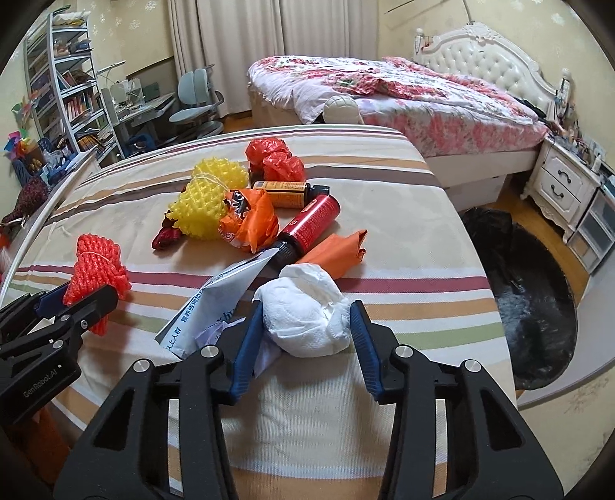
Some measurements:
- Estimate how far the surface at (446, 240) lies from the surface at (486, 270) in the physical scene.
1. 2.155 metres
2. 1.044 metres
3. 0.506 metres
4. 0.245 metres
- 4.
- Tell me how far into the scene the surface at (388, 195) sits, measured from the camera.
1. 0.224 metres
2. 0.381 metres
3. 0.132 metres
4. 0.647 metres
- 1.
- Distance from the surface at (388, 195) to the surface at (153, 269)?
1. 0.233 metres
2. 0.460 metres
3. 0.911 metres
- 1.
